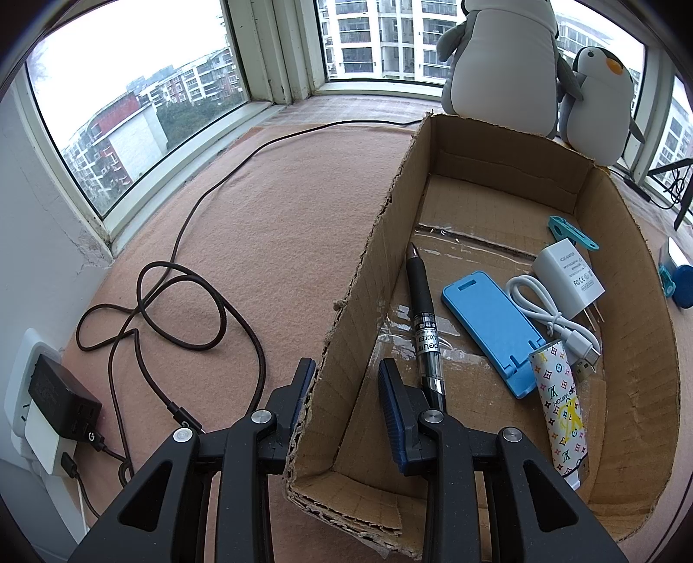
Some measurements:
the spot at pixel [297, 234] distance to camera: 0.198 metres
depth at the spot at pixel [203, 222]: 0.224 metres
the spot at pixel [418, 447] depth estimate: 0.069 metres
